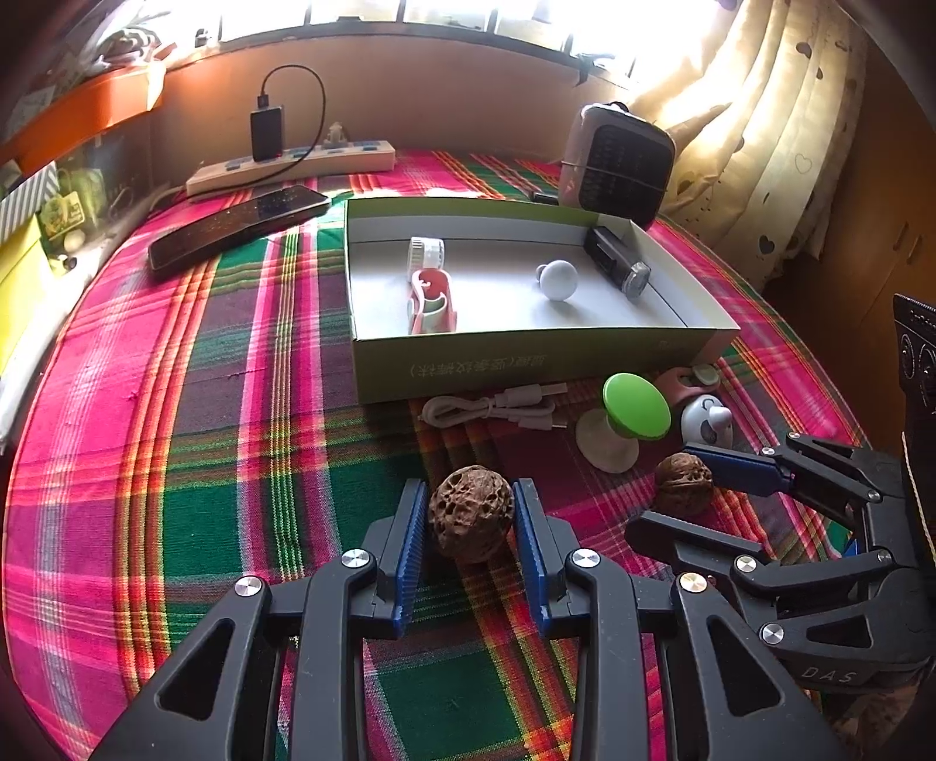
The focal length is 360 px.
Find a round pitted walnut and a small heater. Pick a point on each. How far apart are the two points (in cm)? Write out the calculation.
Round pitted walnut: pixel (471, 514), depth ≈ 10.1 cm
Small heater: pixel (618, 161), depth ≈ 27.3 cm
Offset in the image plane ≈ 30.0 cm
Depth offset = 27.3 - 10.1 = 17.2 cm
Total distance = sqrt(offset in the image plane^2 + depth offset^2) = sqrt(30.0^2 + 17.2^2) = 34.6 cm
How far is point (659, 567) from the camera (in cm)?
12.2
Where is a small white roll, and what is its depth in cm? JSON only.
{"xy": [426, 253], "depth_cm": 18.6}
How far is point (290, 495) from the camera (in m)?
0.118
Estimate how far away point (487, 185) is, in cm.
36.6
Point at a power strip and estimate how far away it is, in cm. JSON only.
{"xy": [299, 171], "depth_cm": 31.4}
